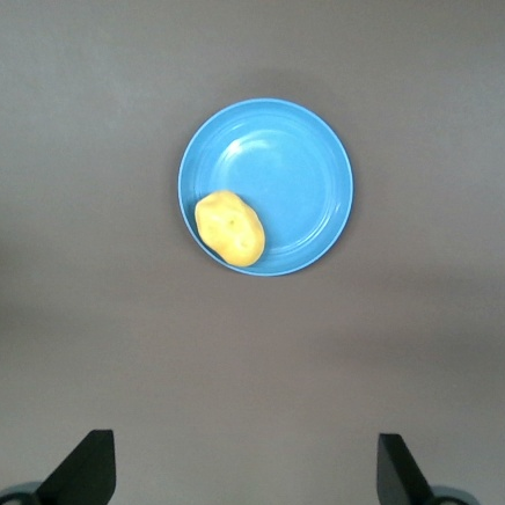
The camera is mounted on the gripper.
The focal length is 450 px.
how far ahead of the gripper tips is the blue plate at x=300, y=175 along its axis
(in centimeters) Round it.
38 cm
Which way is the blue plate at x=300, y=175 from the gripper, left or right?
right
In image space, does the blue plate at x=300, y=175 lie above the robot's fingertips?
yes
